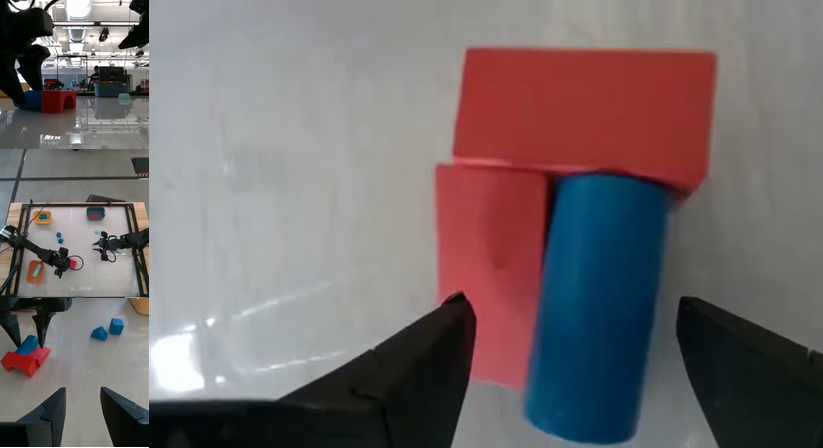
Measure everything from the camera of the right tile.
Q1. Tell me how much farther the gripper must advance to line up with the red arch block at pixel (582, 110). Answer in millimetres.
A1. 10

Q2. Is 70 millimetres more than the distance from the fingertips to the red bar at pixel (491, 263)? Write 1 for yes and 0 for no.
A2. 1

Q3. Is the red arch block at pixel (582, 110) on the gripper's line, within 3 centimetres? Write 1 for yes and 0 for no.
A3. 0

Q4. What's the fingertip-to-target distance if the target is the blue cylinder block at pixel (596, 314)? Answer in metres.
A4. 0.009

